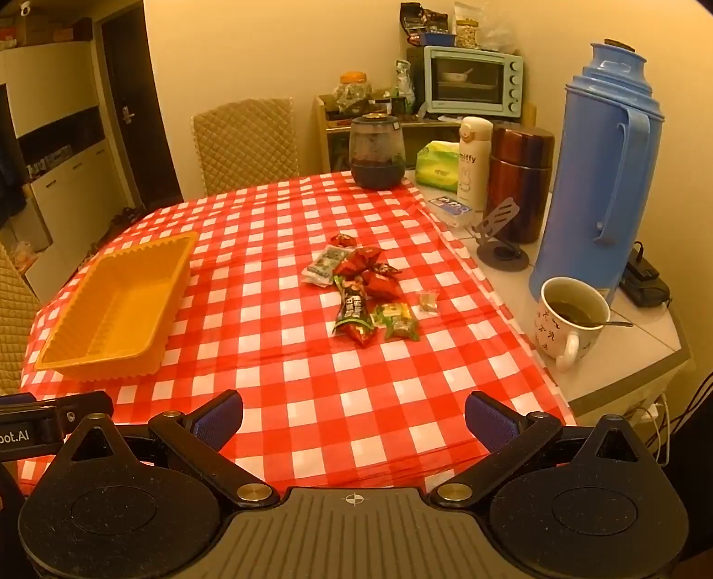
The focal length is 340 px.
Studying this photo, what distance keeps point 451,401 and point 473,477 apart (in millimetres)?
283

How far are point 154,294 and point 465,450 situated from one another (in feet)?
1.696

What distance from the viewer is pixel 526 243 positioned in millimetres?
556

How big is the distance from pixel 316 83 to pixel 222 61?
0.460m

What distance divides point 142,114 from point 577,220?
3593 mm

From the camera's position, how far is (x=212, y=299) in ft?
1.585

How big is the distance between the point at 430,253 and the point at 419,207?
16.1 centimetres

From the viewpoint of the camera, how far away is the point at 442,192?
74.7 cm

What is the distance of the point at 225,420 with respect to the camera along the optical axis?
0.107 m

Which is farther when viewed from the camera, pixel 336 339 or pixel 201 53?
pixel 201 53

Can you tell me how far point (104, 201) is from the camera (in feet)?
8.021

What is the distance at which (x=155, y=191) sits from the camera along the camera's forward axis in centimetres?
301.8

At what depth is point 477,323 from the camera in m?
0.405

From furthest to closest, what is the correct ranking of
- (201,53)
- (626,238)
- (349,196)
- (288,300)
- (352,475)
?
(201,53), (349,196), (288,300), (626,238), (352,475)

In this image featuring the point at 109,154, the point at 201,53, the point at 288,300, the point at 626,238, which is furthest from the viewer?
the point at 109,154

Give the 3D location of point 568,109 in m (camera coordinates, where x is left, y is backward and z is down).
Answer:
(-0.246, -0.303, -0.215)

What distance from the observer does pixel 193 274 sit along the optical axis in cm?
54.1

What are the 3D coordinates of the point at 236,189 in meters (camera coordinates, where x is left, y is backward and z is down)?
(0.518, -1.377, -0.440)

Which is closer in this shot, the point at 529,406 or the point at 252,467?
the point at 252,467

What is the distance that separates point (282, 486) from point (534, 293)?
40.5 cm

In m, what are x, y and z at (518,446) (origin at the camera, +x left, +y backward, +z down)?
(-0.040, -0.070, 0.038)

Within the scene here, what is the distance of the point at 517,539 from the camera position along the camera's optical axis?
0.129ft

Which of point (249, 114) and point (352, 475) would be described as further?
point (249, 114)
